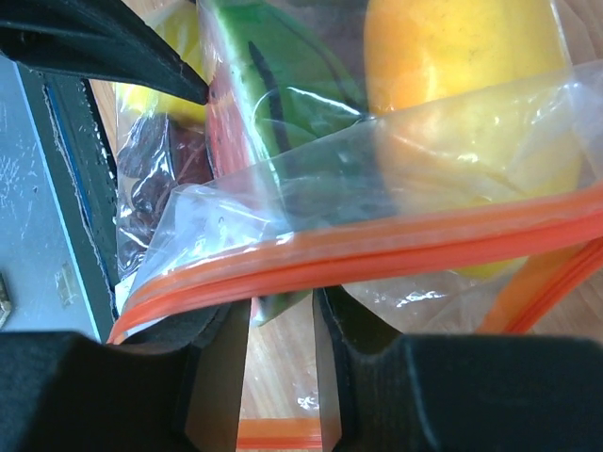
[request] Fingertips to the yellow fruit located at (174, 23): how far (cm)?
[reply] 12.3 centimeters.
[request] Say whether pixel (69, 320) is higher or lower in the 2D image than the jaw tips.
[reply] Lower.
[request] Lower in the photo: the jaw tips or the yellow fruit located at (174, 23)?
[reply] The jaw tips.
